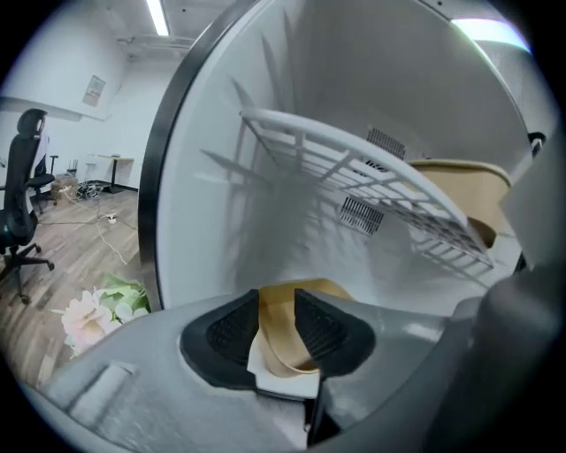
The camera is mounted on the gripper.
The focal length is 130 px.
<question>Does the spot at pixel 299,128 appear closer to the camera than the spot at pixel 256,154 in this picture?
A) No
B) Yes</question>
<answer>B)</answer>
<question>Which one's nearer, the spot at pixel 354,151 or the spot at pixel 350,212?
A) the spot at pixel 350,212
B) the spot at pixel 354,151</question>
<answer>B)</answer>
<question>the depth at the spot at pixel 332,224?
A) 44.5 centimetres
B) 24.8 centimetres</question>
<answer>B)</answer>
<question>What's the distance to the spot at pixel 277,216 from the camera position?
A) 12.8 centimetres
B) 25.7 centimetres</question>
<answer>B)</answer>
